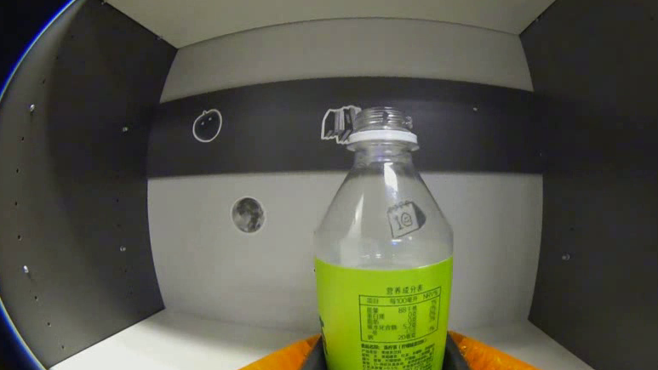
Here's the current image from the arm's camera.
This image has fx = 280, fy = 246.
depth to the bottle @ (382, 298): 9.2 centimetres
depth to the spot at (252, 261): 29.1 centimetres
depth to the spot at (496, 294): 24.4 centimetres
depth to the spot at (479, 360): 8.5 centimetres
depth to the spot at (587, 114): 15.5 centimetres
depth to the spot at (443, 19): 27.9 centimetres
